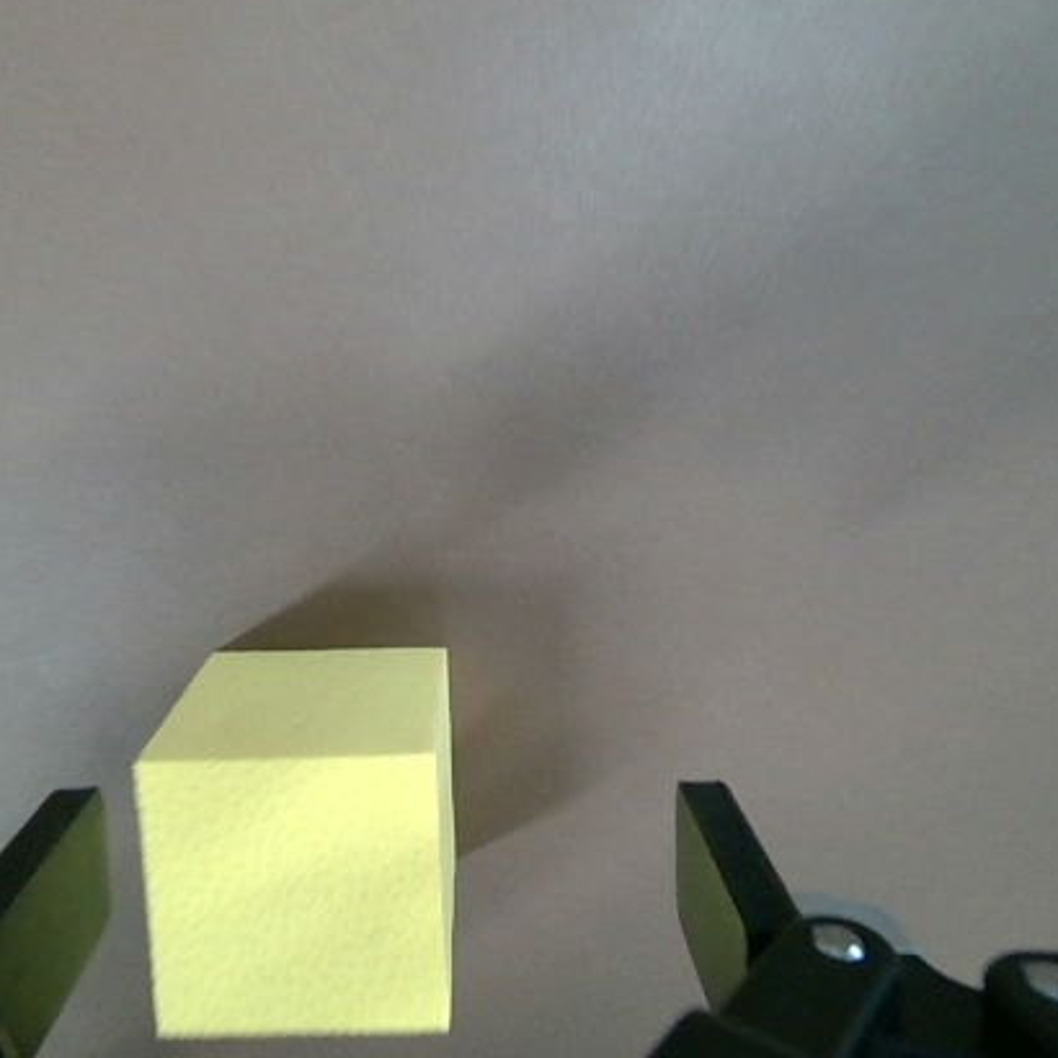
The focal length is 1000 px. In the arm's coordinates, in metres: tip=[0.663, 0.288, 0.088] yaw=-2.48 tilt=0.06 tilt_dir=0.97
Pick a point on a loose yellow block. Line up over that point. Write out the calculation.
Loose yellow block: pixel (303, 842)
Going straight down, the gripper lands at: (430, 628)
Error right in the picture ≈ -0.022 m
Error up in the picture ≈ -0.023 m
Picture right, in the arm's axes = (cos(yaw), sin(yaw)) = (cos(-2.48), sin(-2.48)) = (-0.789, -0.614)
Picture up, in the arm's axes = (-sin(yaw), cos(yaw)) = (0.614, -0.789)
Move = error right × picture right + error up × picture up = -0.022 × (-0.789, -0.614) + (-0.023) × (0.614, -0.789) = (0.003, 0.032) m
New position = tip + move = (0.663, 0.288) + (0.003, 0.032) = (0.666, 0.320) m
Distance to move = √(0.003² + 0.032²) = 0.032 m
Lined up already (within 0.02 m)? 0.032 ≥ 0.02, so no
